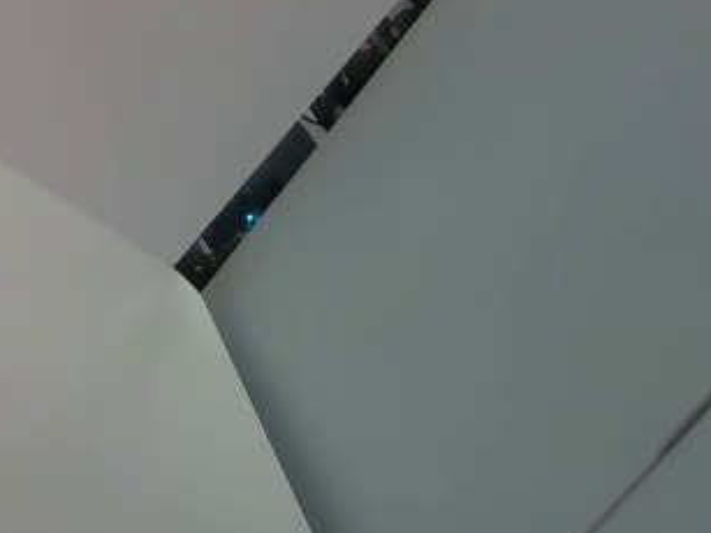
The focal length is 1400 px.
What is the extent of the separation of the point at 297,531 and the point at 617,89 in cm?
26.2

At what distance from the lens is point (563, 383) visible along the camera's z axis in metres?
0.606

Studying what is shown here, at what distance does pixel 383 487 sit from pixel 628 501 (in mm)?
157

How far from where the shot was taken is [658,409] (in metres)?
0.556

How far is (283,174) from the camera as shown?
2.921 feet

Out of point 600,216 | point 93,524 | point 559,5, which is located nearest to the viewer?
point 93,524

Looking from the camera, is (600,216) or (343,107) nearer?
(600,216)

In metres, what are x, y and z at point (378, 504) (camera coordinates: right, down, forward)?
(0.011, 0.113, 0.664)

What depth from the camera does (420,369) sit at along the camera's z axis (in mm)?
690

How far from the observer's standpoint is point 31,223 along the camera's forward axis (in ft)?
2.519

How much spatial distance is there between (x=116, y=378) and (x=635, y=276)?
0.247m

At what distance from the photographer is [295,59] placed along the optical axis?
82.2 centimetres

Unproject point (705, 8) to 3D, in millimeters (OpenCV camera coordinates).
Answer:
(162, -120, 651)

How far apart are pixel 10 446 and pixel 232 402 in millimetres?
223

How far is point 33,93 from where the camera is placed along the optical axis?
79.7 cm

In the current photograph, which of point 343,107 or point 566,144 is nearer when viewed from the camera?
point 566,144

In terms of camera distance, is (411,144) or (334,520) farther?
(411,144)

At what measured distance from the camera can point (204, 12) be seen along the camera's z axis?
2.616 ft

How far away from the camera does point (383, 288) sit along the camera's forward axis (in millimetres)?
750

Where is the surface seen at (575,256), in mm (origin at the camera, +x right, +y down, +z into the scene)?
(101, -5, 640)

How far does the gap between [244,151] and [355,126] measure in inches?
2.69

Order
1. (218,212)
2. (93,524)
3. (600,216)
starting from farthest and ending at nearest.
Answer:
(218,212)
(600,216)
(93,524)

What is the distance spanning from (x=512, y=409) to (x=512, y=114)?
0.590 feet
